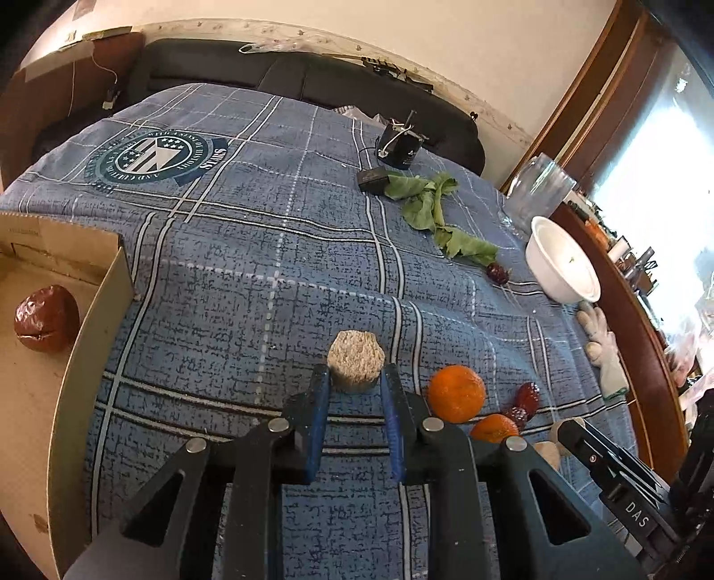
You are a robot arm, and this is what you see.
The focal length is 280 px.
[request] checking depth order, the spot at pixel <413, 449> or the spot at pixel <368, 294> nearer the camera?
[reply] The spot at pixel <413, 449>.
[request] Find the depth of the spot at pixel <328, 102>. Give it in meters. Round it.
[reply] 0.89 metres.
[request] Find which of the spot at pixel <486, 445> and the spot at pixel <345, 518> lies farther from the camera.
[reply] The spot at pixel <345, 518>.
[request] Need to know if the spot at pixel <309, 312> is further from the camera than the spot at pixel <587, 337>.
[reply] No.
